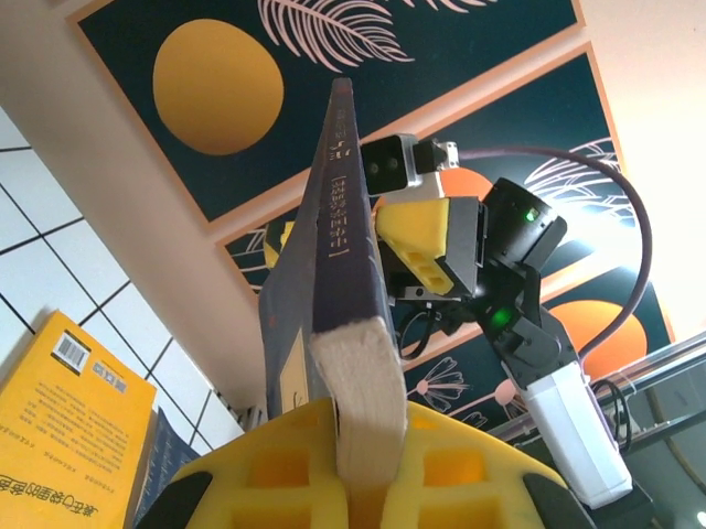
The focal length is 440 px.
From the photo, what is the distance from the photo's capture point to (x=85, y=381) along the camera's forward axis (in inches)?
16.50

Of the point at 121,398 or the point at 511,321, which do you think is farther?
the point at 121,398

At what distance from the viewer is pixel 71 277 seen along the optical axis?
0.49 meters

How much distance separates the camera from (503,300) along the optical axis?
0.38 meters

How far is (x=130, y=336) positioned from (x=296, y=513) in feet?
1.83

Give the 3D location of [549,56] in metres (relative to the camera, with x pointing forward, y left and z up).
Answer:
(0.632, -0.291, 0.308)

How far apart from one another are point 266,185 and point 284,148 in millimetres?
62

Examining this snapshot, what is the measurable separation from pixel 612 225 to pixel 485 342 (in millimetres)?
293

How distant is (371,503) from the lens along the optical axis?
6.6 centimetres

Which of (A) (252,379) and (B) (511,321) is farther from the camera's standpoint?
(A) (252,379)

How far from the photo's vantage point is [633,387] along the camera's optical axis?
84.7cm

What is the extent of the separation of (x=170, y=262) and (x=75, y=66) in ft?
0.97

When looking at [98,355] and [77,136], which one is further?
[77,136]

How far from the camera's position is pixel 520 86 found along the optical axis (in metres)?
0.64

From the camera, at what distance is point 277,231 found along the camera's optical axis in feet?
0.98

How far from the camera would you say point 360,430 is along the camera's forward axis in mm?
63

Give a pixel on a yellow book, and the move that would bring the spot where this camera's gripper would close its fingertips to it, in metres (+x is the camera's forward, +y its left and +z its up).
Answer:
[77, 408], offset (0.302, 0.251, -0.095)

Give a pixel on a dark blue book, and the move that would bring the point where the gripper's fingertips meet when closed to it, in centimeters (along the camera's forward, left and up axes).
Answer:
(331, 220), offset (-1.1, 0.5, 4.3)

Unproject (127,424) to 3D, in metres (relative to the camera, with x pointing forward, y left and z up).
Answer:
(0.439, 0.227, -0.160)
